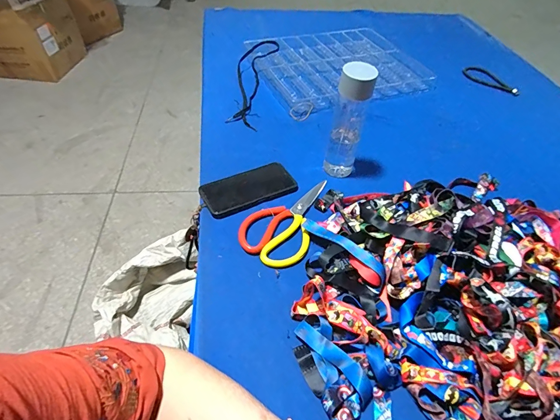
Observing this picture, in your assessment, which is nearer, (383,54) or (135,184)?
(383,54)

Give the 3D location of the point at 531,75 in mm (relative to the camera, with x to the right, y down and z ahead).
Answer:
(741, -397, 1006)

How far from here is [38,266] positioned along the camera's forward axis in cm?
132.4

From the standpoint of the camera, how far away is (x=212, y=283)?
1.642 feet

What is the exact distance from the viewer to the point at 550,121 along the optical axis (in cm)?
85.2

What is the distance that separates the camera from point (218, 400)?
326mm

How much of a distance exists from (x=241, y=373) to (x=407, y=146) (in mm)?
571

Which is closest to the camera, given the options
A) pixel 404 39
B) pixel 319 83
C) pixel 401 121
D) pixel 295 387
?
pixel 295 387

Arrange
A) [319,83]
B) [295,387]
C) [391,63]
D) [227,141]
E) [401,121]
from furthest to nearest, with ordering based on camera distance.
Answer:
[391,63], [319,83], [401,121], [227,141], [295,387]

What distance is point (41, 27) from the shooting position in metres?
2.175

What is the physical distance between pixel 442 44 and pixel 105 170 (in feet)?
5.192

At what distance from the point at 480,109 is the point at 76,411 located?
1005 mm

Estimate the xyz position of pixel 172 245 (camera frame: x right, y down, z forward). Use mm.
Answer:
(-296, 97, 944)

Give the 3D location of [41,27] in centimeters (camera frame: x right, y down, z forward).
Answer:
(-148.4, -113.4, 217.5)

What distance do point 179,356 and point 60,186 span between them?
5.266 ft

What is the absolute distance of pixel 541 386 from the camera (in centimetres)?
38.3

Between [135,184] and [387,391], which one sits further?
[135,184]

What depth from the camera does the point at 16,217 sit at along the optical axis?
1490 mm

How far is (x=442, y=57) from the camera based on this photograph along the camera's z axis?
3.509 feet

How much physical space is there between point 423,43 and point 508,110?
1.310ft

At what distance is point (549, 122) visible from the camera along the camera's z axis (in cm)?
84.8

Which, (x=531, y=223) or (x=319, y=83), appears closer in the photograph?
(x=531, y=223)

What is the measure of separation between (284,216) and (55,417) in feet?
1.321
